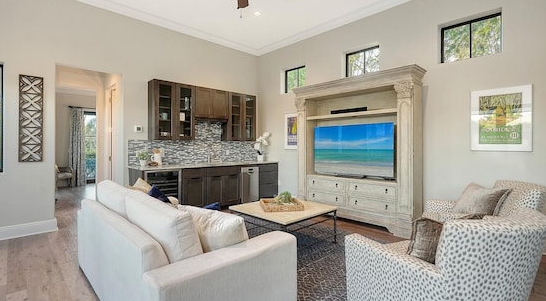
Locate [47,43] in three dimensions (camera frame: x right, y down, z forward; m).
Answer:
(-3.15, -1.49, 3.95)

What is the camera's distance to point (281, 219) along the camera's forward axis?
299 centimetres

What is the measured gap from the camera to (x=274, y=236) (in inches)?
75.5

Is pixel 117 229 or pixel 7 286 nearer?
pixel 117 229

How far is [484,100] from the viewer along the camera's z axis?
11.7 ft

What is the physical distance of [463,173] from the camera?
3.76 m

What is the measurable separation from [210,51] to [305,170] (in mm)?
3128

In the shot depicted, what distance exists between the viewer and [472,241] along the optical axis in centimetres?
131

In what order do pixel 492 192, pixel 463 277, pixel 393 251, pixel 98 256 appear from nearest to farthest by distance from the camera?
1. pixel 463 277
2. pixel 393 251
3. pixel 98 256
4. pixel 492 192

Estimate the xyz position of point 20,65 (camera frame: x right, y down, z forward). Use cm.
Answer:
(-335, -113, 373)

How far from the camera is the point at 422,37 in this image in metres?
4.14

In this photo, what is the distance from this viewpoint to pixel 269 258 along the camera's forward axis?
176 cm

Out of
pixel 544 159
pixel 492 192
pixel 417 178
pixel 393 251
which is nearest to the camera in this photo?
pixel 393 251

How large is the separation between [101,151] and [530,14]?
810 cm

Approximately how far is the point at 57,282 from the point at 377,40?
5.14 meters

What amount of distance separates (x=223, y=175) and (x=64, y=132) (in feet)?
20.0

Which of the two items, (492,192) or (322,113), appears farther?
(322,113)

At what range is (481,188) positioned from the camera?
9.57 ft

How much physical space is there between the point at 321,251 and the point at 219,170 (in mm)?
2642

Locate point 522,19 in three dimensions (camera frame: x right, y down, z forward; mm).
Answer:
(2903, -1522, 3344)

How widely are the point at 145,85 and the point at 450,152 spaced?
16.2 ft

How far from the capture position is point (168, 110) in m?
5.08

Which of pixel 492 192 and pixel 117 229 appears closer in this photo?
pixel 117 229
